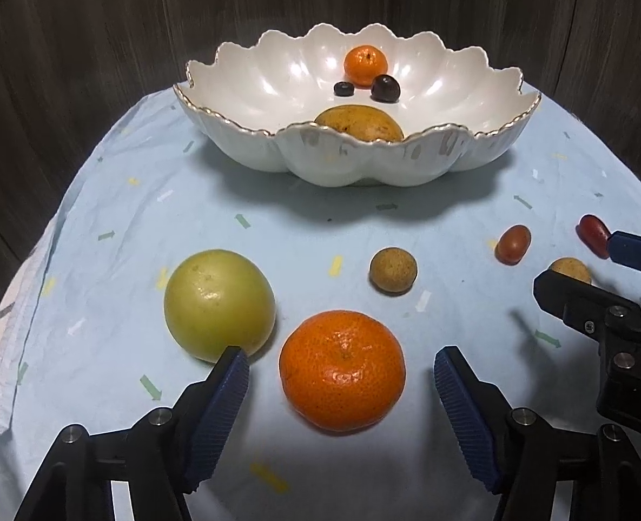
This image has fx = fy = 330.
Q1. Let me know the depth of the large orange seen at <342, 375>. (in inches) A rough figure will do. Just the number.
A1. 4

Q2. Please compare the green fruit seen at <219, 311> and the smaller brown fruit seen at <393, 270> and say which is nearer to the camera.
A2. green fruit

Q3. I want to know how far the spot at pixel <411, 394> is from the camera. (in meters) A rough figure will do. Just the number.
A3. 0.13

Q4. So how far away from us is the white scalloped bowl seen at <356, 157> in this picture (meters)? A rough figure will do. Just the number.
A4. 0.15

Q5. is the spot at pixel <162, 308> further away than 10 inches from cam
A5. no

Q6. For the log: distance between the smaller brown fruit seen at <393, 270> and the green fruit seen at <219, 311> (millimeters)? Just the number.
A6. 80

